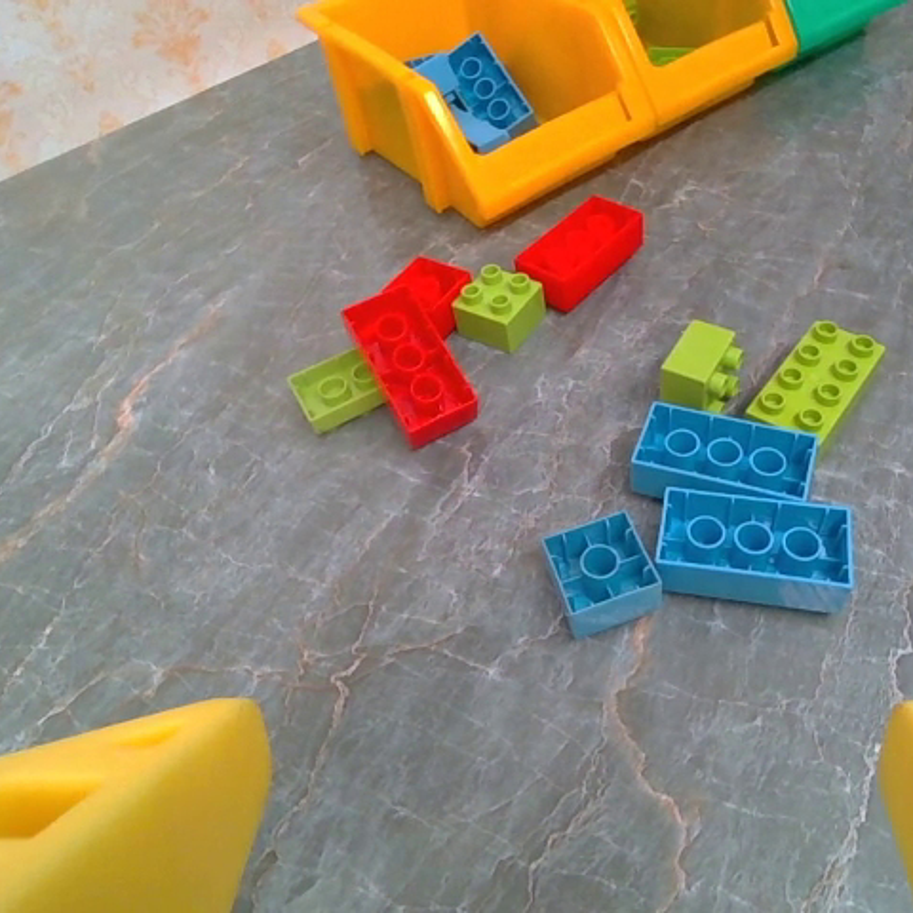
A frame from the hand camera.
(1) Horizontal direction for moving the red studded plastic brick at pixel 575,257 to the green lego at pixel 815,385? (left/right)
Solution: Right.
(2) quick one: does the blue brick at pixel 727,546 move right or left to get to the red studded plastic brick at pixel 575,257?
Solution: Left.
(3) In the direction the gripper is pointing, would moving 7.7 inches take the fingertips beyond the blue brick at pixel 727,546? Reply YES or NO.
Solution: YES.
(4) The direction from the blue brick at pixel 727,546 to the red studded plastic brick at pixel 575,257 in the image: down or up?
Solution: Up.
(5) In the image, is the blue brick at pixel 727,546 up or down from the green lego at pixel 815,385?
Solution: Down.
